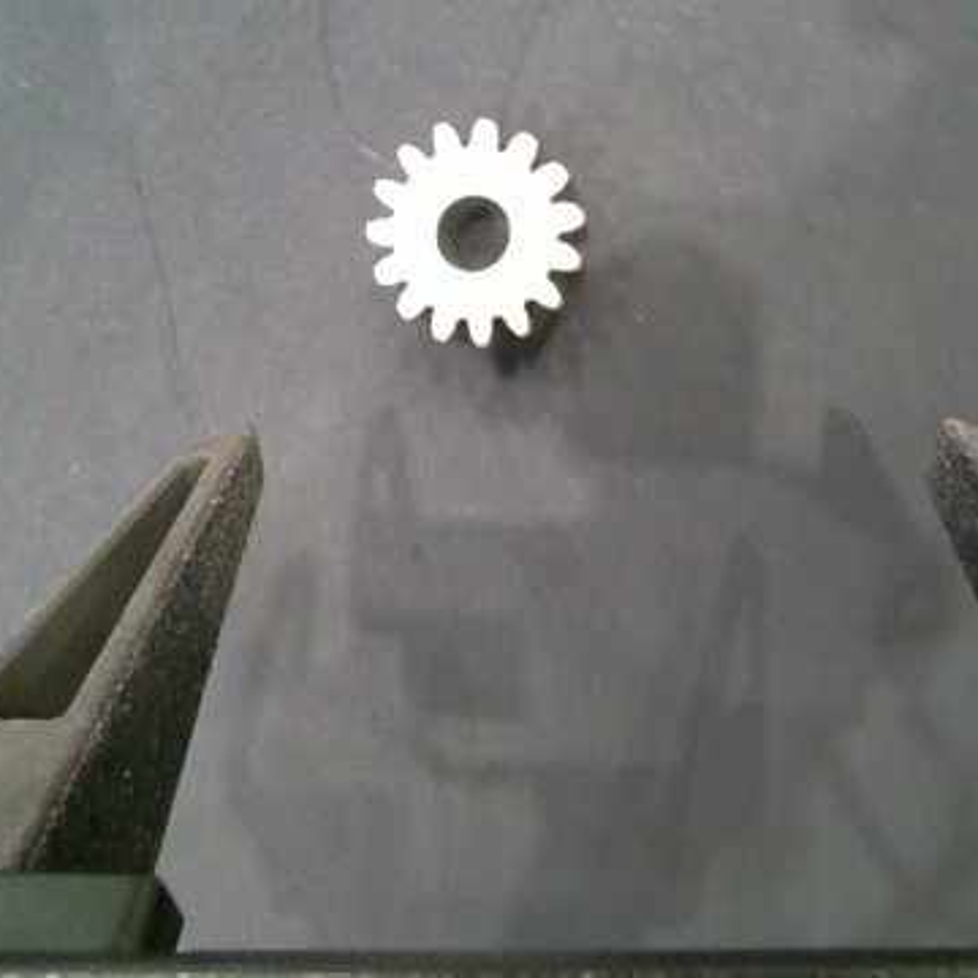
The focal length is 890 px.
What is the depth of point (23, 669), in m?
0.083
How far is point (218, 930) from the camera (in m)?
0.243
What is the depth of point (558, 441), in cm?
20.2
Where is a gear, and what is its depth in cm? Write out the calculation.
Pixel: (476, 191)
Edge pixels: (468, 329), (483, 120)
Size in pixels = √((483 - 468)² + (329 - 120)²) = 210 px
True size ≈ 4.0 cm
Distance from the camera = focal length · true size / size in pixels = 890 · 4.0 / 210 = 17.0 cm
